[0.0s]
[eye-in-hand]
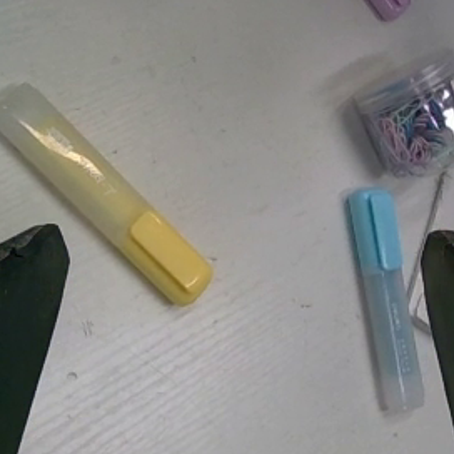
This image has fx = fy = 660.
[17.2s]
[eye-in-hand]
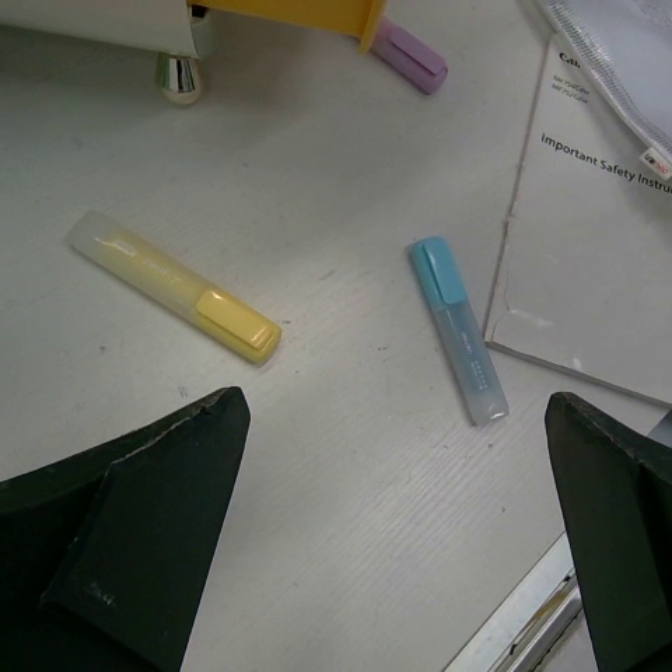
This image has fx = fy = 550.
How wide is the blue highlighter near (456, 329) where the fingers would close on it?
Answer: 0.024 m
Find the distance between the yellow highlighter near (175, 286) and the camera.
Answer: 0.284 m
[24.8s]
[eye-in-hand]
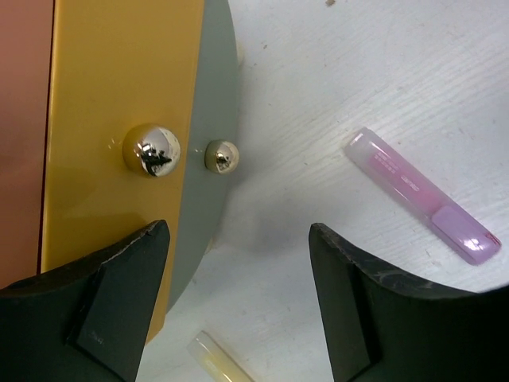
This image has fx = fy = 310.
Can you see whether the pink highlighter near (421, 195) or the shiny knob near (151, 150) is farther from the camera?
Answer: The pink highlighter
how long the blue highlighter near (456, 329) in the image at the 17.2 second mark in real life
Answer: 0.117 m
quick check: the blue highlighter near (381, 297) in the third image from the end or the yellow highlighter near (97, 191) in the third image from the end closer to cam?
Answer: The yellow highlighter
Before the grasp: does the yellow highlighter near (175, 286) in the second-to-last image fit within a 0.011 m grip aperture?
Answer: No
